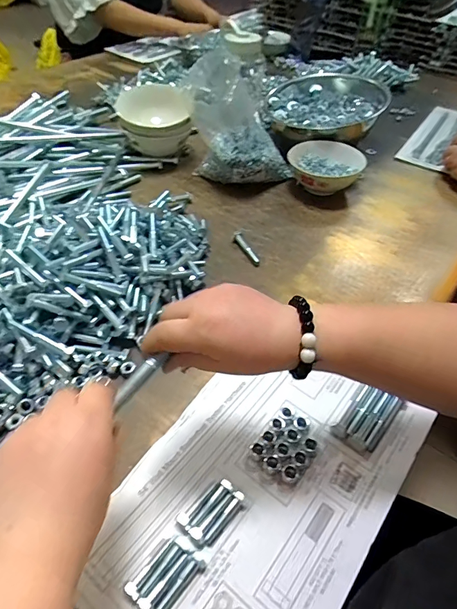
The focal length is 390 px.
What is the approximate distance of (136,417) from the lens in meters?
0.412

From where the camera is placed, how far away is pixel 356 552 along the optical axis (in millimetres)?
313

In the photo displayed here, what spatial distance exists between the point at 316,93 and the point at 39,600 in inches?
39.29

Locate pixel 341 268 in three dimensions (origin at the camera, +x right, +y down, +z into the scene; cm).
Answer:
(16.7, -5.3, 58.0)

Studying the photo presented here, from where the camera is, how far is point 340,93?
87.4 cm

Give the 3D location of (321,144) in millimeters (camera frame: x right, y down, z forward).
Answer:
(174, -300, 730)

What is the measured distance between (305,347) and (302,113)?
668mm

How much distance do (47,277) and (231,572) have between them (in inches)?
14.18

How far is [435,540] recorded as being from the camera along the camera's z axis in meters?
0.256

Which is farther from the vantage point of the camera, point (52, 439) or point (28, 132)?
point (28, 132)

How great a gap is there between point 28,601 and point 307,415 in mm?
281

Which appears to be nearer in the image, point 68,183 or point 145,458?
point 145,458

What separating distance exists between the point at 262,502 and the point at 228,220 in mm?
455

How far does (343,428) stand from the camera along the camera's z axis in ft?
1.225

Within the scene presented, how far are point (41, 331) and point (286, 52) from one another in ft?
4.027

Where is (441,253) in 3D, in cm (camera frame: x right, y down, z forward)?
(33.2, -7.9, 60.8)

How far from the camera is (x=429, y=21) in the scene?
1177 millimetres

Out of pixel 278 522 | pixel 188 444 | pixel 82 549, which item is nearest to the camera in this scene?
pixel 82 549

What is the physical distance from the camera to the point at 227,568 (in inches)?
11.94

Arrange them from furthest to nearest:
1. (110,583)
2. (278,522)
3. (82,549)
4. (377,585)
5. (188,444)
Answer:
(188,444)
(278,522)
(110,583)
(377,585)
(82,549)

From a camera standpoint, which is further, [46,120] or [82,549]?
[46,120]

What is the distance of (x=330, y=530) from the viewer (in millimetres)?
324

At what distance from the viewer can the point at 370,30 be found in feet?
4.085
